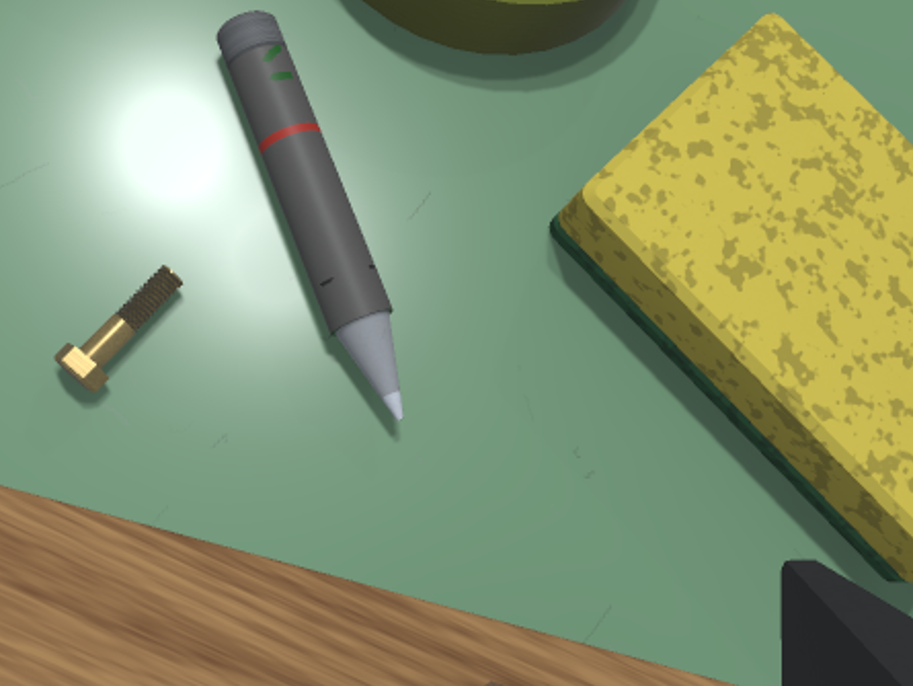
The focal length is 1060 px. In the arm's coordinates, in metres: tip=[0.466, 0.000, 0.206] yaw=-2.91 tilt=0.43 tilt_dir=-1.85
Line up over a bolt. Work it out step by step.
Bolt: pixel (117, 331)
Spot straight below the gripper: (275, 622)
Gap right in the picture ≈ -0.031 m
Gap up in the picture ≈ 0.055 m
Picture right, in the arm's axes = (cos(yaw), sin(yaw)) = (cos(-2.91), sin(-2.91)) = (-0.973, -0.230)
Picture up, in the arm's axes = (-sin(yaw), cos(yaw)) = (0.230, -0.973)
Move = gap right * picture right + gap up * picture up = -0.031 * (-0.973, -0.230) + 0.055 * (0.230, -0.973) = (0.043, -0.046) m
Goal = tip + move = (0.466, 0.000) + (0.043, -0.046) = (0.509, -0.046) m
Length of the move = sqrt(0.043^2 + (-0.046)^2) = 0.063 m
Lined up before moving (within 0.02 m)? 0.063 >= 0.02, so no
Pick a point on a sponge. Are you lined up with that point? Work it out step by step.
Sponge: pixel (840, 305)
Spot straight below the gripper: (275, 622)
Gap right in the picture ≈ 0.114 m
Gap up in the picture ≈ 0.058 m
Picture right, in the arm's axes = (cos(yaw), sin(yaw)) = (cos(-2.91), sin(-2.91)) = (-0.973, -0.230)
Picture up, in the arm's axes = (-sin(yaw), cos(yaw)) = (0.230, -0.973)
Move = gap right * picture right + gap up * picture up = 0.114 * (-0.973, -0.230) + 0.058 * (0.230, -0.973) = (-0.098, -0.083) m
Goal = tip + move = (0.466, 0.000) + (-0.098, -0.083) = (0.368, -0.083) m
Length of the move = sqrt((-0.098)^2 + (-0.083)^2) = 0.128 m
Lined up (within 0.02 m)? 0.128 >= 0.02, so no
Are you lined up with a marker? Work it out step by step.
Marker: pixel (312, 198)
Spot straight below the gripper: (275, 622)
Gap right in the picture ≈ 0.006 m
Gap up in the picture ≈ 0.082 m
Picture right, in the arm's axes = (cos(yaw), sin(yaw)) = (cos(-2.91), sin(-2.91)) = (-0.973, -0.230)
Picture up, in the arm's axes = (-sin(yaw), cos(yaw)) = (0.230, -0.973)
Move = gap right * picture right + gap up * picture up = 0.006 * (-0.973, -0.230) + 0.082 * (0.230, -0.973) = (0.013, -0.081) m
Goal = tip + move = (0.466, 0.000) + (0.013, -0.081) = (0.479, -0.081) m
Length of the move = sqrt(0.013^2 + (-0.081)^2) = 0.082 m
Lined up (within 0.02 m)? 0.082 >= 0.02, so no
